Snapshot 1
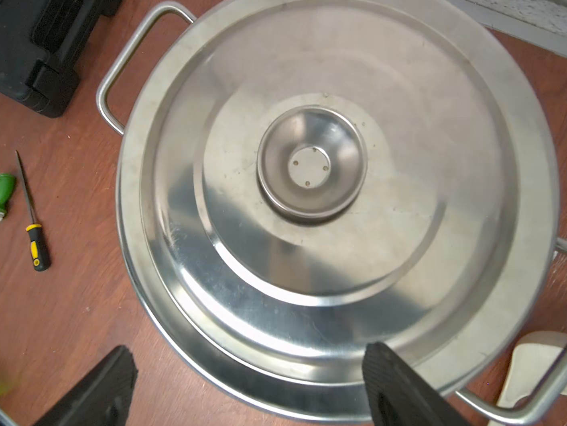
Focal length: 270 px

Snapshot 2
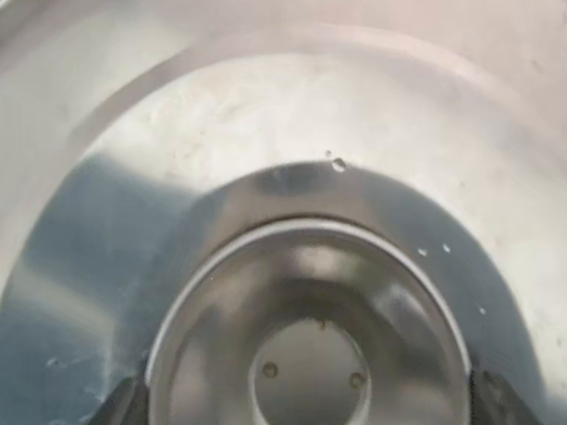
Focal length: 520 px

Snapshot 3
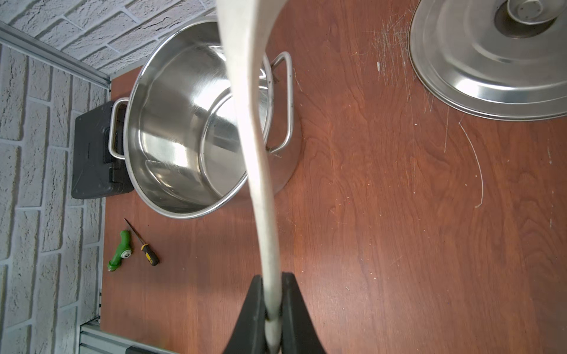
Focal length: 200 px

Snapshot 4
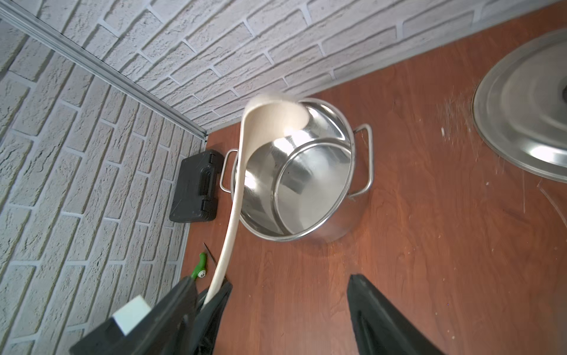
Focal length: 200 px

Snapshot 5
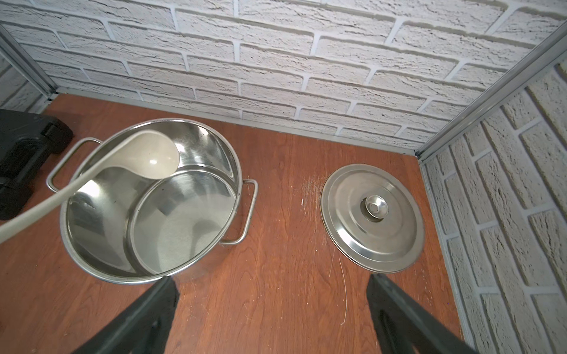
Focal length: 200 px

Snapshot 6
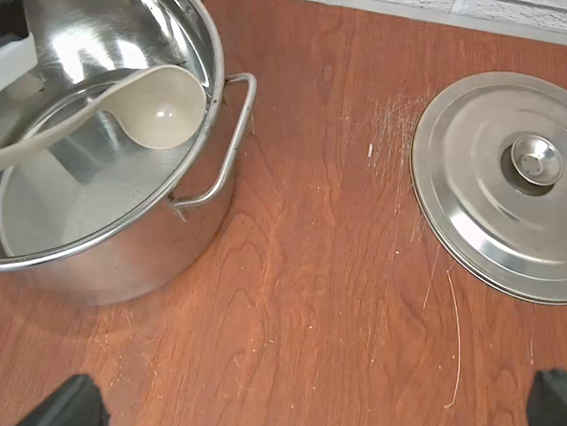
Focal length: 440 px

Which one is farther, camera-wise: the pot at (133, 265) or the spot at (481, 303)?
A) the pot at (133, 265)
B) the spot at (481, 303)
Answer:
B) the spot at (481, 303)
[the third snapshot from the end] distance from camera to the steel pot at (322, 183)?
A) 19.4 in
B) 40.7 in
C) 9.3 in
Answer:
A) 19.4 in
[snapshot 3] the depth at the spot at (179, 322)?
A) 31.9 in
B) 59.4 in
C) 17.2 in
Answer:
C) 17.2 in
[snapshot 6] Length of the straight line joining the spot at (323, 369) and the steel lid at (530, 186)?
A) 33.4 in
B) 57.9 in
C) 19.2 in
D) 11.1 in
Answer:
D) 11.1 in
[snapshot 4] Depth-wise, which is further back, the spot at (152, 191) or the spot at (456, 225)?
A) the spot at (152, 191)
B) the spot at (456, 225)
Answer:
A) the spot at (152, 191)
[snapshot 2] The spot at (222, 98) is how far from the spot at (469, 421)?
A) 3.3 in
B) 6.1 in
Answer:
A) 3.3 in
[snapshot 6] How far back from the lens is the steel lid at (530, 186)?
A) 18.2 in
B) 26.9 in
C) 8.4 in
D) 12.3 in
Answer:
A) 18.2 in
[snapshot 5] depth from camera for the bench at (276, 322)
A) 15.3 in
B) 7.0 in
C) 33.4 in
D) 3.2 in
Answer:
A) 15.3 in
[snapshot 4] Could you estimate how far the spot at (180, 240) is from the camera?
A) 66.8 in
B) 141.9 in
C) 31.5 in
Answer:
C) 31.5 in
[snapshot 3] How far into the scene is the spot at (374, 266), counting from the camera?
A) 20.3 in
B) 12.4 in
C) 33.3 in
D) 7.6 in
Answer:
B) 12.4 in
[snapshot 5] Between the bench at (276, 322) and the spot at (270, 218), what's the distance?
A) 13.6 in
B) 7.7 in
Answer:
B) 7.7 in
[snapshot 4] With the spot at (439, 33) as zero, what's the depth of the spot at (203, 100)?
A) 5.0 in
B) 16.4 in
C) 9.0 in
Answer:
C) 9.0 in
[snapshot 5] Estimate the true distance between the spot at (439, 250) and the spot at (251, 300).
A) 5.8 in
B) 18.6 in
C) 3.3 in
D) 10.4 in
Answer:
B) 18.6 in
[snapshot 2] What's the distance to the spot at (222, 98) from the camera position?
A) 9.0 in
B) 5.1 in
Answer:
B) 5.1 in
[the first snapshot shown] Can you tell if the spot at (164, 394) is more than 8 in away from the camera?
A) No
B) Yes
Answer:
B) Yes
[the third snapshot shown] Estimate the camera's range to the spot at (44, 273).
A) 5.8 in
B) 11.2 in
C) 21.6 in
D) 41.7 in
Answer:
C) 21.6 in
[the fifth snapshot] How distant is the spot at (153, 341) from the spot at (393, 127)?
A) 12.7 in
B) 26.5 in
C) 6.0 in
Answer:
B) 26.5 in
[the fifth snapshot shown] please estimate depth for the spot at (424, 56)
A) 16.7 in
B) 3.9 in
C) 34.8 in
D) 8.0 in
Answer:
A) 16.7 in
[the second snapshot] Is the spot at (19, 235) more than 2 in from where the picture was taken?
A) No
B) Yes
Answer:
B) Yes
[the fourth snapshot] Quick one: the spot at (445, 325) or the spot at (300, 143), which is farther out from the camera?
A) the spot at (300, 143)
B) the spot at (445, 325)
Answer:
A) the spot at (300, 143)
